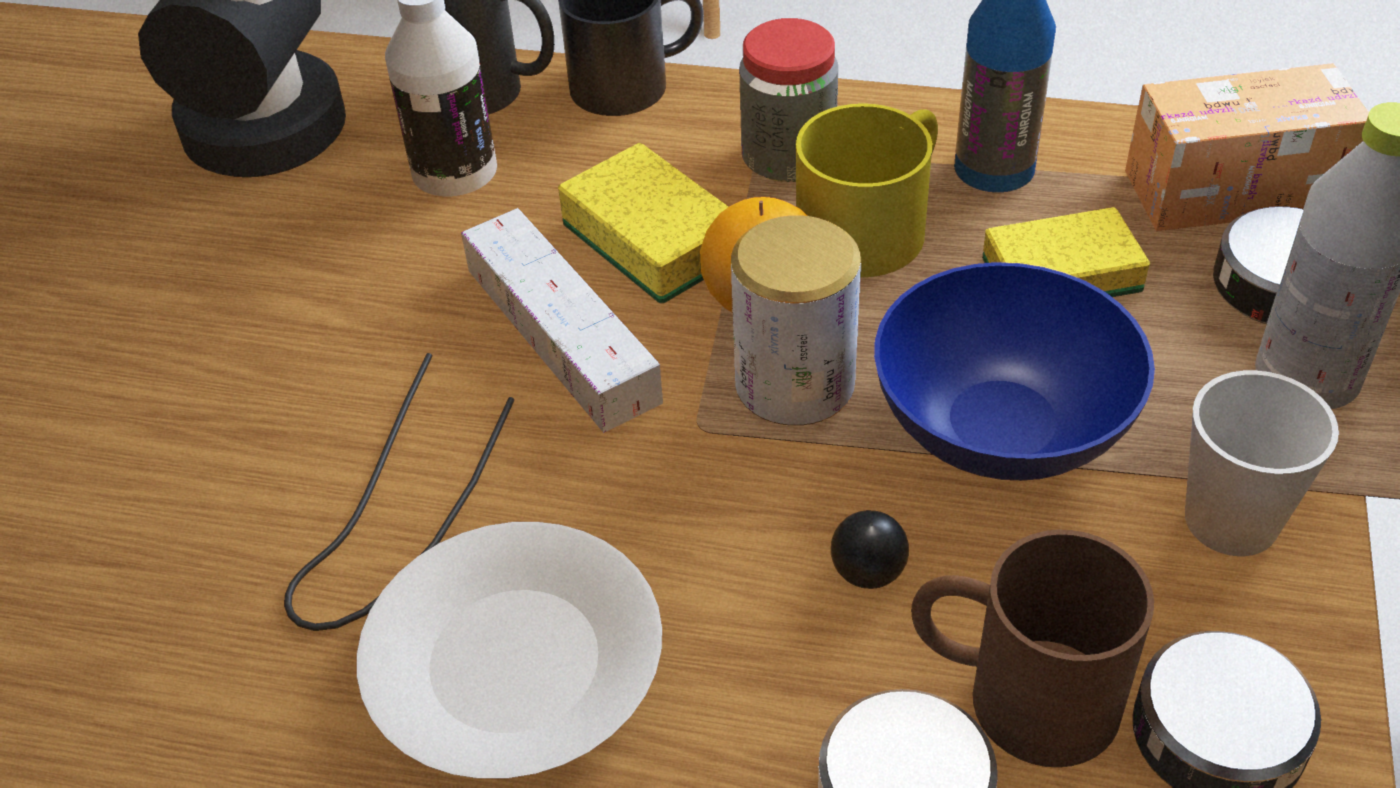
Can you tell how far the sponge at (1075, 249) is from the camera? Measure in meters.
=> 0.983 m
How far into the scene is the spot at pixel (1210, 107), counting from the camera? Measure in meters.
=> 1.001 m
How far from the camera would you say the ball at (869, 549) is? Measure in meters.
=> 0.810 m
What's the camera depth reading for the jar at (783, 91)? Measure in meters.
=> 1.024 m
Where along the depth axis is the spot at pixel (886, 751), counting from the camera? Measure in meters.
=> 0.730 m
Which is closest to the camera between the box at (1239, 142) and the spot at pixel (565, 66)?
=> the box at (1239, 142)
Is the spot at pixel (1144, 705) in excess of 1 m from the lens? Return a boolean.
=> false
